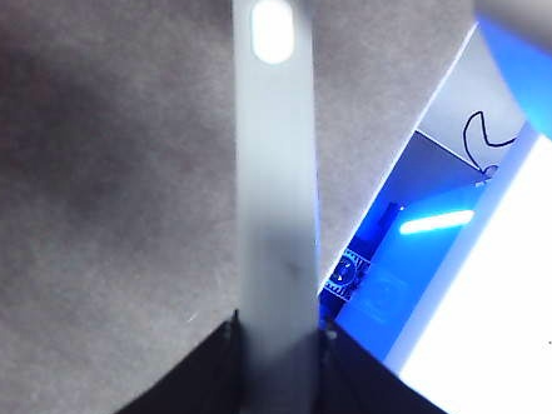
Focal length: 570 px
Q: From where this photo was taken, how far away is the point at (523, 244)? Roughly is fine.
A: It's 0.26 meters away.
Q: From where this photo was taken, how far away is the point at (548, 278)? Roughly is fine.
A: It's 0.26 meters away.
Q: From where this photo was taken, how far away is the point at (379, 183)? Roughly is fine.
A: It's 0.26 meters away.
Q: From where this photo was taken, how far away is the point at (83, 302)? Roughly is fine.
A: It's 0.24 meters away.
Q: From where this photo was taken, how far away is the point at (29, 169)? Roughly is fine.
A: It's 0.24 meters away.
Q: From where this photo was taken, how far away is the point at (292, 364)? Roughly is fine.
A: It's 0.11 meters away.
